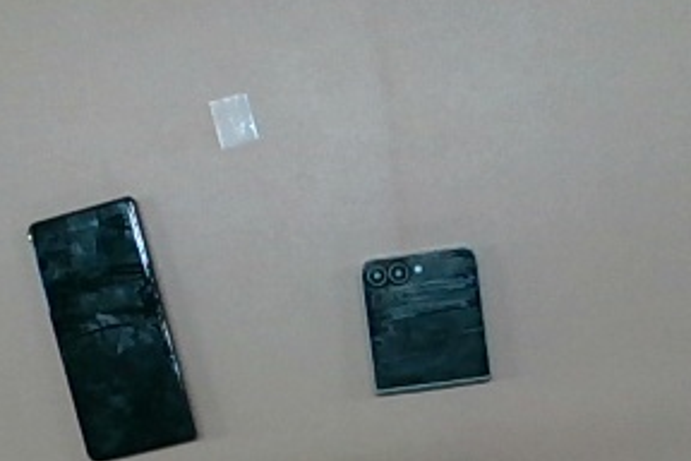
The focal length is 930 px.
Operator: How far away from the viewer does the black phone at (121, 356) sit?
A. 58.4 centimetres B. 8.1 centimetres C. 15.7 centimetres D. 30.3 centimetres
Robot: A
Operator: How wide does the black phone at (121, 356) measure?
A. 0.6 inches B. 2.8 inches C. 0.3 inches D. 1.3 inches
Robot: B
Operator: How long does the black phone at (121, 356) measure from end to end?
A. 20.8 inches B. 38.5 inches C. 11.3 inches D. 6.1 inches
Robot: D
